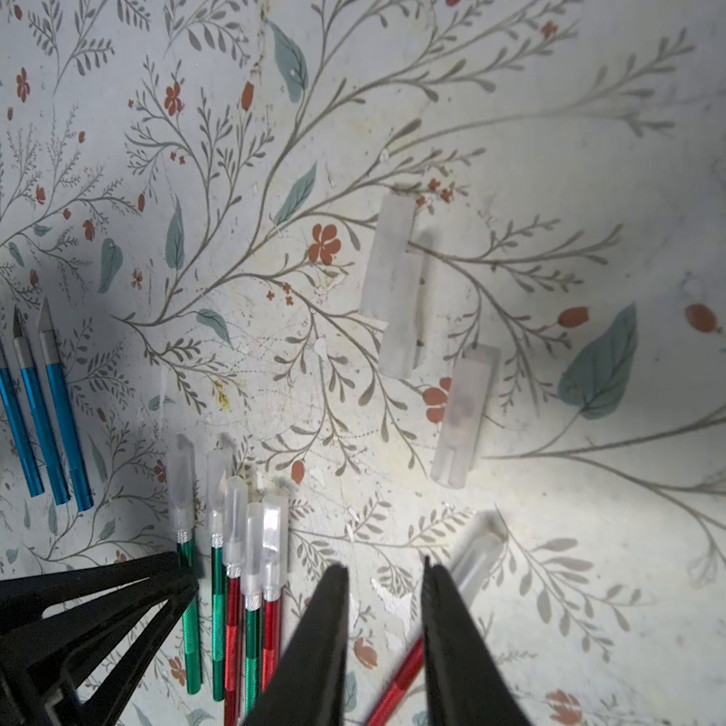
(1) In gripper-forward terms, how far away is the translucent protective cap at 179,460 from the tips, in metres?
Solution: 0.112 meters.
(2) What's the sideways correction so the jaws line up with the translucent protective cap at 179,460, in metres?
Solution: Left 0.115 meters.
